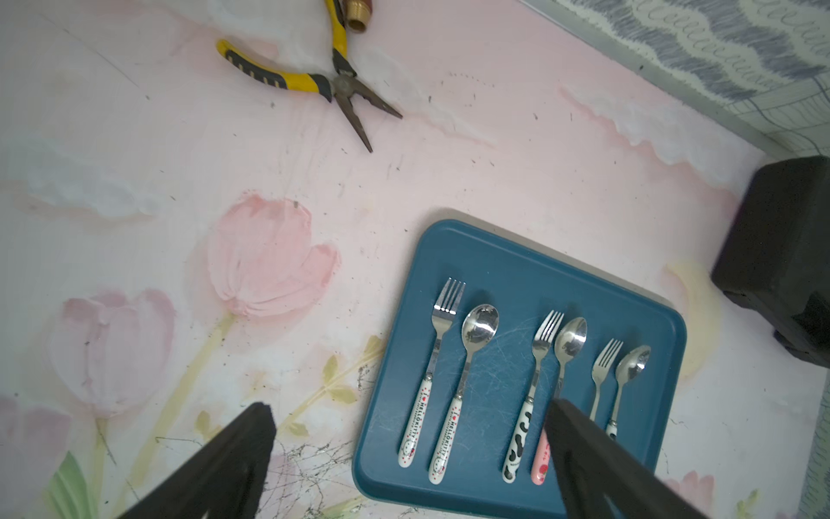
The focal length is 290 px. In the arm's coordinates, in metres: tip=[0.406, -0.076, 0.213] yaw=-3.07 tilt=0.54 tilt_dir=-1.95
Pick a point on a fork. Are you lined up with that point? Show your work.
Fork: pixel (445, 307)
Where the gripper would land: (359, 310)
Gap right in the picture ≈ 0.086 m
Gap up in the picture ≈ 0.002 m
Picture right, in the arm's axes = (cos(yaw), sin(yaw)) = (cos(-3.07), sin(-3.07)) = (-0.997, -0.072)
Picture up, in the arm's axes = (-sin(yaw), cos(yaw)) = (0.072, -0.997)
Move = gap right · picture right + gap up · picture up = 0.086 · (-0.997, -0.072) + 0.002 · (0.072, -0.997) = (-0.086, -0.008) m
Target = tip + move = (0.406, -0.076) + (-0.086, -0.008) = (0.320, -0.084) m
Distance to move = √((-0.086)² + (-0.008)²) = 0.086 m
Lined up (within 0.02 m)? 0.086 ≥ 0.02, so no
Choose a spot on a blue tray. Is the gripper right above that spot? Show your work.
Blue tray: pixel (517, 280)
Where the gripper would land: (359, 310)
Gap right in the picture ≈ 0.172 m
Gap up in the picture ≈ 0.026 m
Picture right, in the arm's axes = (cos(yaw), sin(yaw)) = (cos(-3.07), sin(-3.07)) = (-0.997, -0.072)
Picture up, in the arm's axes = (-sin(yaw), cos(yaw)) = (0.072, -0.997)
Move = gap right · picture right + gap up · picture up = 0.172 · (-0.997, -0.072) + 0.026 · (0.072, -0.997) = (-0.170, -0.038) m
Target = tip + move = (0.406, -0.076) + (-0.170, -0.038) = (0.236, -0.114) m
Distance to move = √((-0.170)² + (-0.038)²) = 0.174 m
Lined up (within 0.02 m)? 0.174 ≥ 0.02, so no
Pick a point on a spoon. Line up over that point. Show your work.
Spoon: pixel (480, 325)
Where the gripper would land: (359, 310)
Gap right in the picture ≈ 0.118 m
Gap up in the picture ≈ -0.014 m
Picture right, in the arm's axes = (cos(yaw), sin(yaw)) = (cos(-3.07), sin(-3.07)) = (-0.997, -0.072)
Picture up, in the arm's axes = (-sin(yaw), cos(yaw)) = (0.072, -0.997)
Move = gap right · picture right + gap up · picture up = 0.118 · (-0.997, -0.072) + (-0.014) · (0.072, -0.997) = (-0.119, 0.005) m
Target = tip + move = (0.406, -0.076) + (-0.119, 0.005) = (0.287, -0.071) m
Distance to move = √((-0.119)² + 0.005²) = 0.119 m
Already lined up (within 0.02 m)? 0.119 ≥ 0.02, so no
